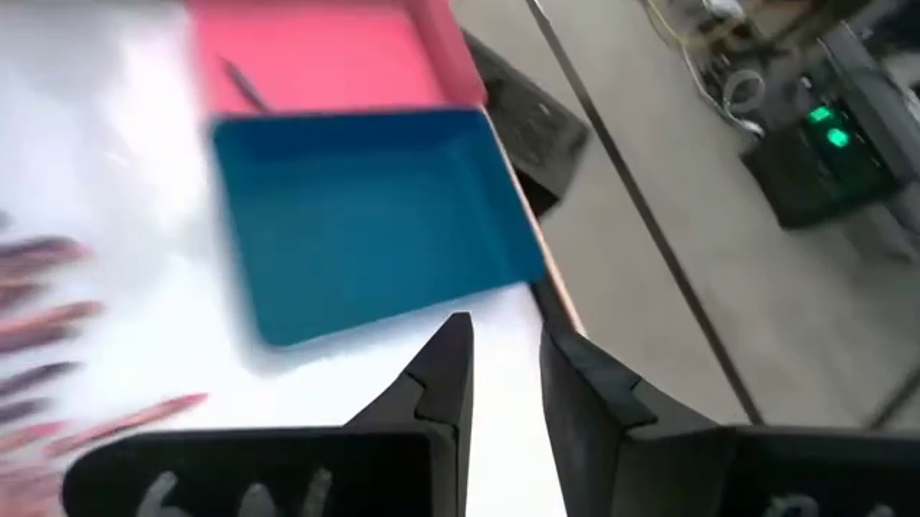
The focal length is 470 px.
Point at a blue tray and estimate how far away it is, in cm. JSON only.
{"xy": [381, 224], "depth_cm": 46.4}
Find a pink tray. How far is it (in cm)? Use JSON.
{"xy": [327, 55], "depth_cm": 52.3}
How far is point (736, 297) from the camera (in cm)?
197.1
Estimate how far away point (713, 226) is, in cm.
211.8
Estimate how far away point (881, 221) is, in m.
2.699
